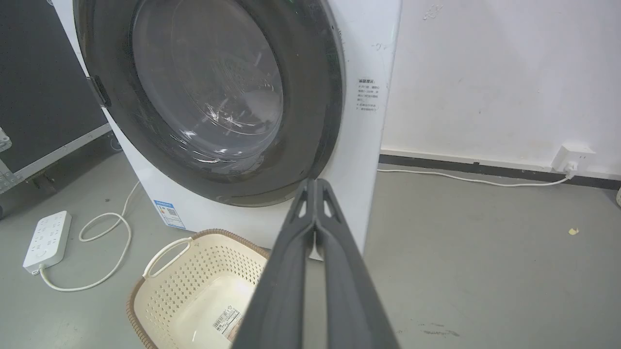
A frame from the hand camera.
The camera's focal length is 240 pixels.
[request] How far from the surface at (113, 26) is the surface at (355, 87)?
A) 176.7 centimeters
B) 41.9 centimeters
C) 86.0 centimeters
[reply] B
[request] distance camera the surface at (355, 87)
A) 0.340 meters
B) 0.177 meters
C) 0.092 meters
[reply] A
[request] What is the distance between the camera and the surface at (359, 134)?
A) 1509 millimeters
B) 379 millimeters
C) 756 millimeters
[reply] B
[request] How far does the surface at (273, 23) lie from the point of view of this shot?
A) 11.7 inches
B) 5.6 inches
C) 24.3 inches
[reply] A
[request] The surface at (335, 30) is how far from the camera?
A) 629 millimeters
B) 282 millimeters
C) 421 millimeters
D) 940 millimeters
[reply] B
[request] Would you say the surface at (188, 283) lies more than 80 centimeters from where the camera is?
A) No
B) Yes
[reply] A
